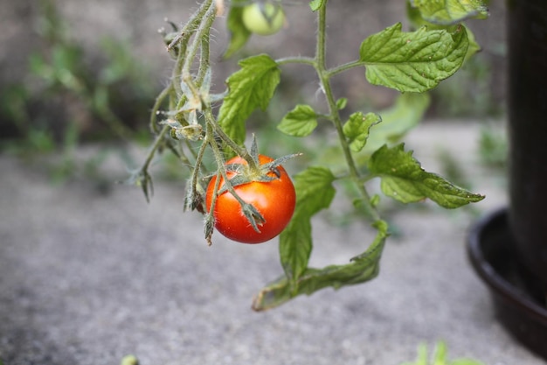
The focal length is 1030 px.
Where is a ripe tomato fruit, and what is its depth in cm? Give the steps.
Pixel: (259, 198)
Edges: (214, 218), (294, 190)
Apparent span = sqrt((294 - 214)**2 + (218 - 190)**2) = 85 px
Actual span ~ 2.9 cm
Depth = focal length * actual span / apparent span = 1030 * 2.9 / 85 = 35.1 cm
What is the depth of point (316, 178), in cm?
40.4
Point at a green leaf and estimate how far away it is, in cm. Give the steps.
Pixel: (326, 275)
Edges: (252, 306), (382, 250)
Apparent span = sqrt((382 - 252)**2 + (306 - 250)**2) = 142 px
Actual span ~ 5.5 cm
Depth = focal length * actual span / apparent span = 1030 * 5.5 / 142 = 39.9 cm
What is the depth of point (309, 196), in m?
0.405
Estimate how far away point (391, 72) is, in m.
0.368
